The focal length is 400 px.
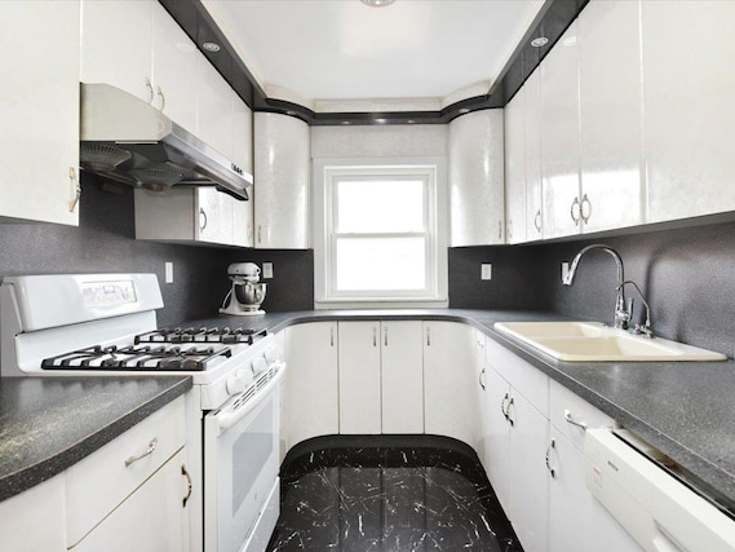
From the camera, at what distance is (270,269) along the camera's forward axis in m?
3.06

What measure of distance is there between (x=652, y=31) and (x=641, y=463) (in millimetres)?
1210

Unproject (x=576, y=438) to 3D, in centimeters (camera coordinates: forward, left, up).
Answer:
(106, -56, -44)

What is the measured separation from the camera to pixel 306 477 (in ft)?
7.45

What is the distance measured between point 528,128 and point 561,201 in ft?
2.03

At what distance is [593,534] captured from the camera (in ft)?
2.98

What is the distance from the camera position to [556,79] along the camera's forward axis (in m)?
1.85

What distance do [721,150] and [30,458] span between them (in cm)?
152

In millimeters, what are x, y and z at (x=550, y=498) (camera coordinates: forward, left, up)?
(1244, -575, -696)

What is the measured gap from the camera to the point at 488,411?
2.08 metres

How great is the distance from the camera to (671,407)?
0.82 metres

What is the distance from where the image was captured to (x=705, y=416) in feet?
2.54

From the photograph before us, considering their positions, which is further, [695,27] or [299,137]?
[299,137]

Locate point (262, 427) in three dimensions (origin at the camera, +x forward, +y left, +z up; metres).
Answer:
(1.66, 0.43, -0.62)

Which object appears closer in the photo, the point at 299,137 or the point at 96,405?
the point at 96,405

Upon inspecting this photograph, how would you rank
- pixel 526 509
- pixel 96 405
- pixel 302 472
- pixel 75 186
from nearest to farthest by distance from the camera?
pixel 96 405 → pixel 75 186 → pixel 526 509 → pixel 302 472

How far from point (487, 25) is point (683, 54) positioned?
120cm

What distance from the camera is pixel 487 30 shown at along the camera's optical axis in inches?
80.8

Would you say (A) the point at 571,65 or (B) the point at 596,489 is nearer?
(B) the point at 596,489

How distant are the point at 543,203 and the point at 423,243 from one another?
118cm

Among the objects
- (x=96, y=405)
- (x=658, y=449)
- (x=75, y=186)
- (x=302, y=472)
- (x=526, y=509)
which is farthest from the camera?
(x=302, y=472)

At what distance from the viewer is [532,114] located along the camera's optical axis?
2.15 meters

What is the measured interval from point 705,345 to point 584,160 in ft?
2.61
